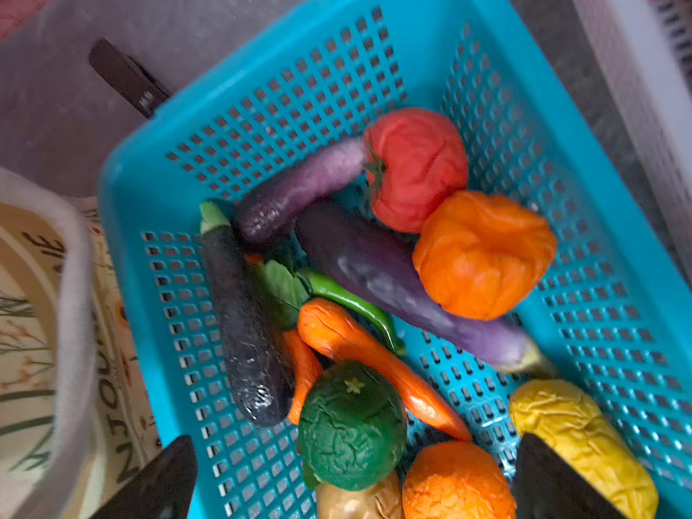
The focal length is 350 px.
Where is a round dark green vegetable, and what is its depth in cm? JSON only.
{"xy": [351, 441], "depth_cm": 19.2}
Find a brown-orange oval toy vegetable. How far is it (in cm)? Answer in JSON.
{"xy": [483, 254], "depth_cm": 17.9}
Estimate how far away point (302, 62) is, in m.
0.221
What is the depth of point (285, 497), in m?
0.237
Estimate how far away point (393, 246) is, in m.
0.238
